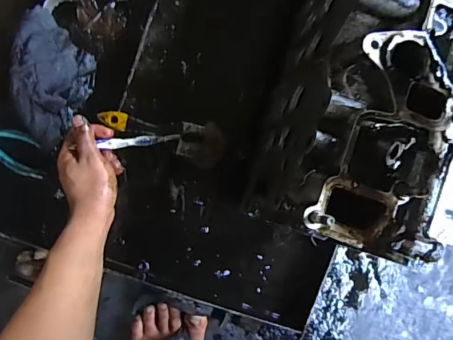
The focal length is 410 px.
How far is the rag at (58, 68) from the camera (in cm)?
54.1
